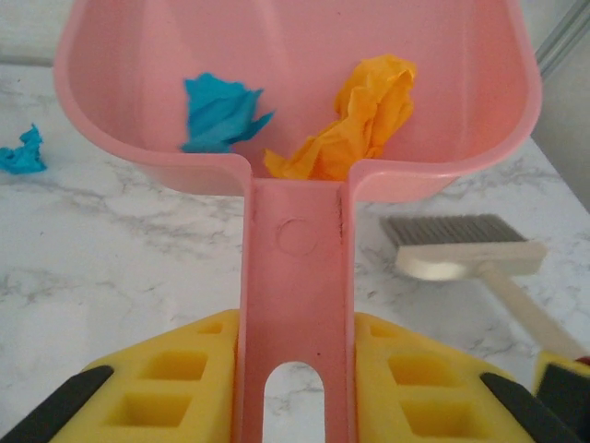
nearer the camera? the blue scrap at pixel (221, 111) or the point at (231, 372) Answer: The point at (231, 372).
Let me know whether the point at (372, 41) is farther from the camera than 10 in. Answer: no
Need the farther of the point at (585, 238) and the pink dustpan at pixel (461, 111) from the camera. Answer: That's the point at (585, 238).
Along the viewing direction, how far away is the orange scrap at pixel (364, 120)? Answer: Close to 4.6 in.
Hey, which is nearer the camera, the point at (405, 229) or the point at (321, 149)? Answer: The point at (321, 149) is nearer the lens.
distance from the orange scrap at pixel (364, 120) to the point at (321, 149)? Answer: Straight line: 0.7 in.
